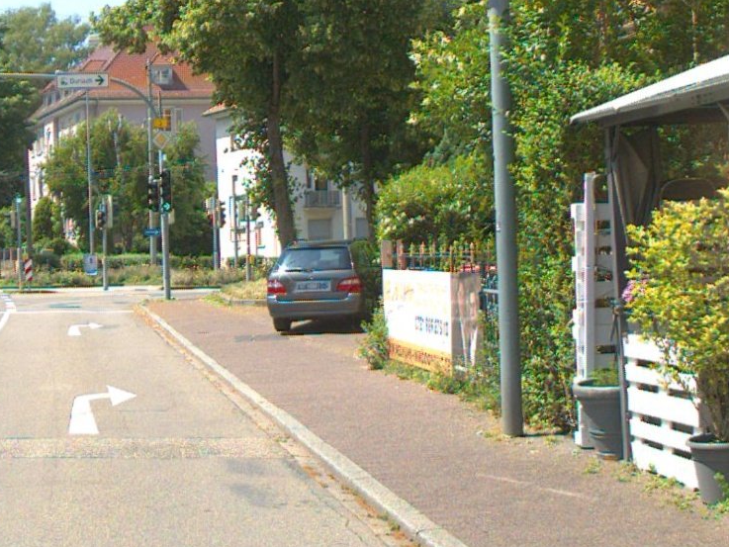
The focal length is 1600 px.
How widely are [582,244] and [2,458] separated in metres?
4.54

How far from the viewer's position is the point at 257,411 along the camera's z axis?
15.8 metres

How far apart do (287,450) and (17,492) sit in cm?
311

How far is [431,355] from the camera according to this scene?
56.6 ft

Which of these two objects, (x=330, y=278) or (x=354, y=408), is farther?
(x=330, y=278)

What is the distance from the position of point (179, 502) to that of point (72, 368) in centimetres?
1200

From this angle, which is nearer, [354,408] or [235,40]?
[354,408]

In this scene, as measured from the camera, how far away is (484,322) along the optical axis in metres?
13.5

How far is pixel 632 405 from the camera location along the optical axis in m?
10.6

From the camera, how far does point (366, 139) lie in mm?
46343

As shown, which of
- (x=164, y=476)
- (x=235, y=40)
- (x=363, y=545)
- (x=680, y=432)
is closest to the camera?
(x=363, y=545)

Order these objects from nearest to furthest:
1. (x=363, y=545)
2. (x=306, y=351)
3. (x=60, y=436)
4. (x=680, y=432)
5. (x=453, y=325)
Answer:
(x=363, y=545)
(x=680, y=432)
(x=60, y=436)
(x=453, y=325)
(x=306, y=351)

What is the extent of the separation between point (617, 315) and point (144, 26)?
28201mm

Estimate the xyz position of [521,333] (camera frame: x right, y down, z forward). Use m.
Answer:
(1.23, 0.46, 12.93)

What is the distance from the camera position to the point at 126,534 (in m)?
8.86

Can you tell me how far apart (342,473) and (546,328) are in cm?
209

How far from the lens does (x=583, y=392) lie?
36.1 feet

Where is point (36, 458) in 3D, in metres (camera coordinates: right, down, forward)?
(-2.47, 1.33, 11.87)

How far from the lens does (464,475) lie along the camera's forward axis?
1070 centimetres

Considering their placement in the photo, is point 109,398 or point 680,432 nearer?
point 680,432

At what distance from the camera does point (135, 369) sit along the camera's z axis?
21.7 meters

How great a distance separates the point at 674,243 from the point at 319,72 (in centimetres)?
2746

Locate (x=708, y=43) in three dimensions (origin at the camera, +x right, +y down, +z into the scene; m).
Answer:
(2.73, -1.76, 13.16)
